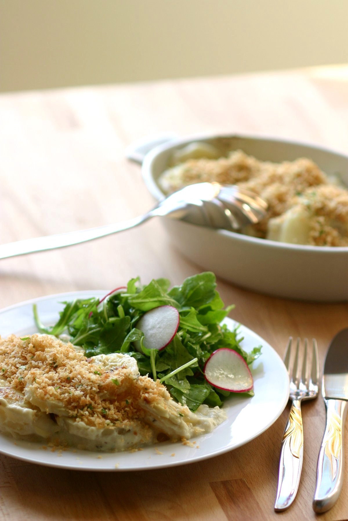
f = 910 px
Please report the distance between the lens and the fork handle located at (290, 458). Answer in cm. Roughly is fine. Return JSON.
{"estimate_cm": 64}
Find the distance between the silver fork located at (295, 422) and the camera. Answer in cm. Roughly is fine. Return JSON.
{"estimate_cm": 68}
Tell me the distance between the spot at (201, 351) and the silver fork located at (295, 422). Answer in cm. Roughly is fine. Return JSON.
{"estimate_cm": 9}
How far does the dish handle located at (146, 146) lie from the point of view of this shot? Answer in cm. Roughly is fine. Return JSON.
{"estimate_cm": 103}
